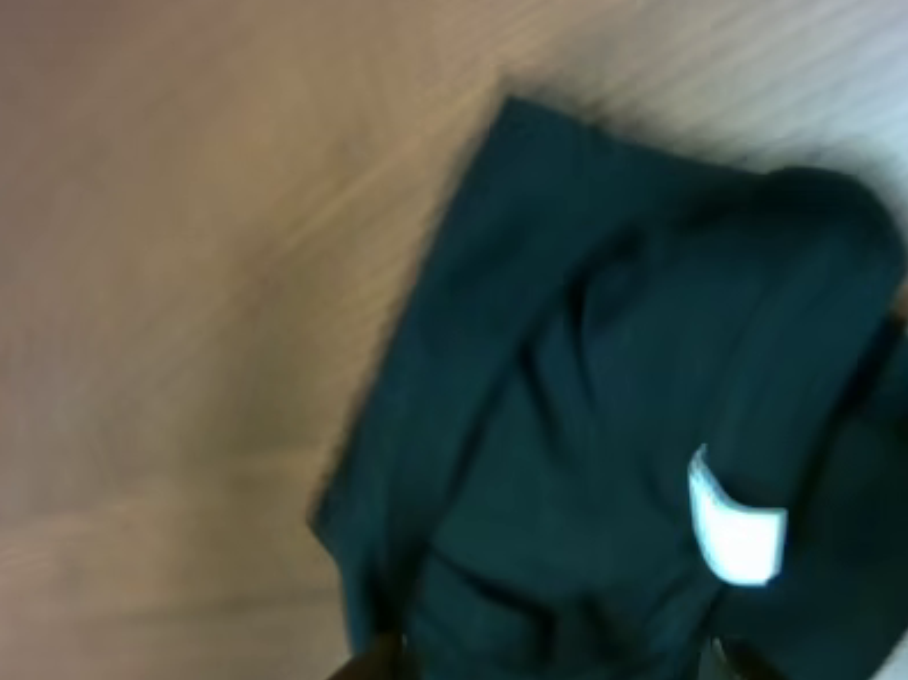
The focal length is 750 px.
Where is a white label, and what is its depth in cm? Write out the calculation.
Position in the image: (739, 531)
Edge pixels: (691, 495), (781, 567)
Size in the image = sqrt((781 - 691)^2 + (567 - 495)^2) = 115 px
Real size ≈ 3.3 cm
Distance = focal length * real size / size in the image = 750 * 3.3 / 115 = 21.5 cm
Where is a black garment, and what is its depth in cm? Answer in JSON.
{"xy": [647, 320], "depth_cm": 20.7}
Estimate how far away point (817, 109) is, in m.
0.234
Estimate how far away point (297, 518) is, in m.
0.378
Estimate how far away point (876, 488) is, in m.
0.222
